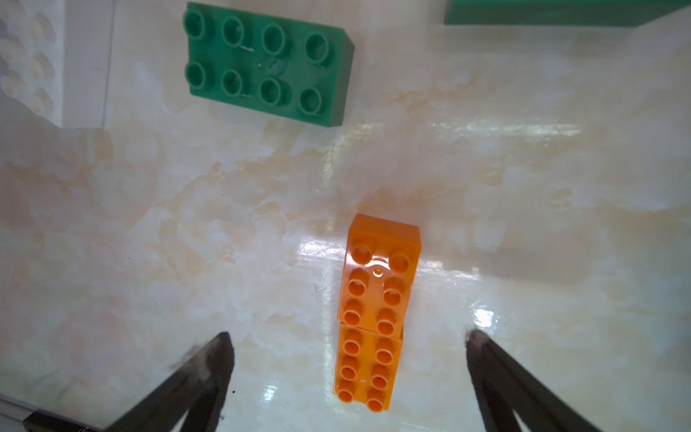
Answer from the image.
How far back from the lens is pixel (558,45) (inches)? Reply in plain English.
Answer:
The range from the camera to pixel (558,45) is 3.5 in.
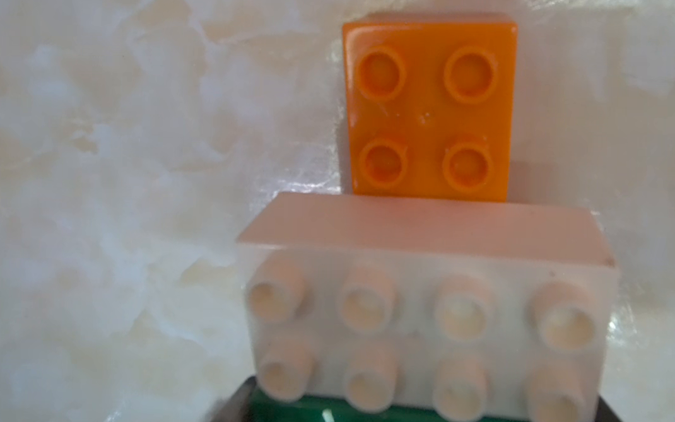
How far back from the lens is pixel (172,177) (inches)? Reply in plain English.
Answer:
The range from the camera to pixel (172,177) is 4.9 in.
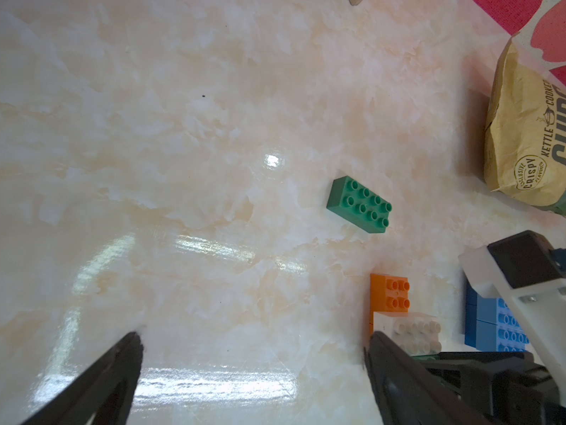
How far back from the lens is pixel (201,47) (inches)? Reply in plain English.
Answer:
The range from the camera to pixel (201,47) is 7.9 in.
